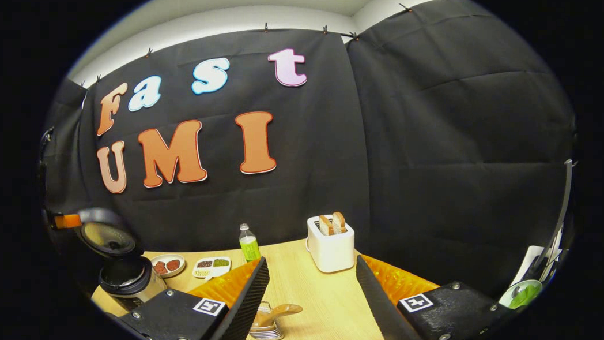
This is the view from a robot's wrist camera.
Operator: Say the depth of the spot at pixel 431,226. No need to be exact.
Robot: It's 62 cm away.
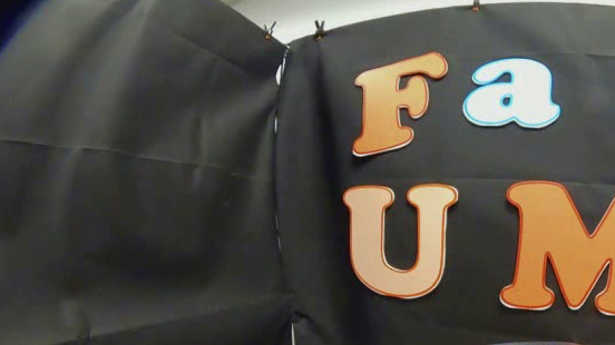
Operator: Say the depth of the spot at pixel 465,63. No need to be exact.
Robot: It's 88 cm away.
